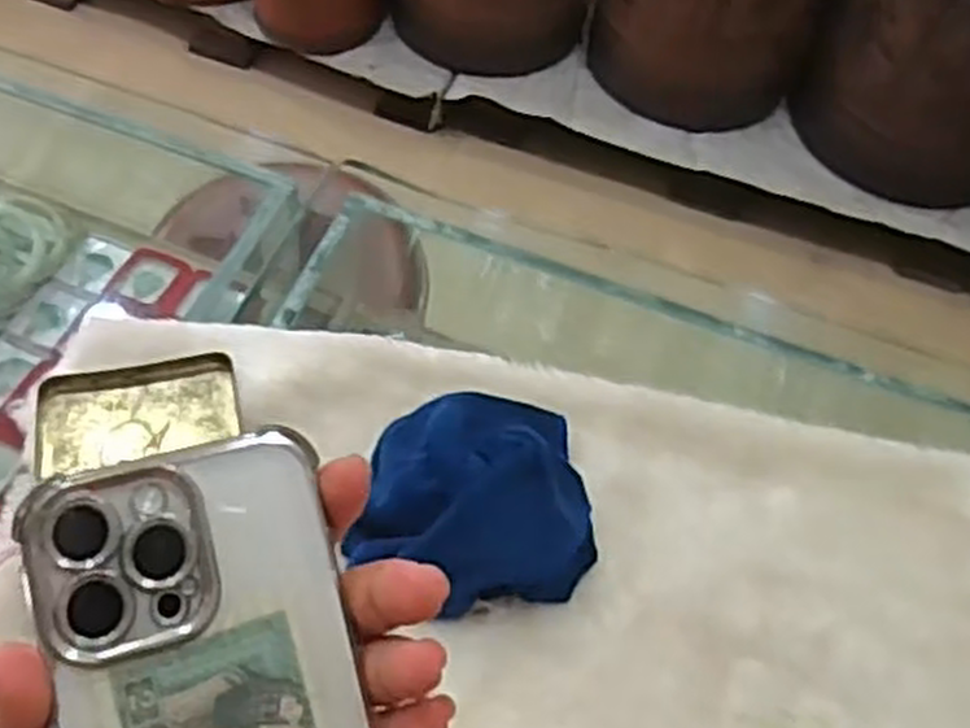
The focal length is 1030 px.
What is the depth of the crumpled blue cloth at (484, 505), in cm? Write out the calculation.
Edges: (341, 548), (597, 548)
Real size ≈ 13.8 cm
Apparent size = 597 − 341 = 256 px
Distance from the camera = focal length × real size ÷ apparent size = 1030 × 13.8 ÷ 256 = 55.5 cm
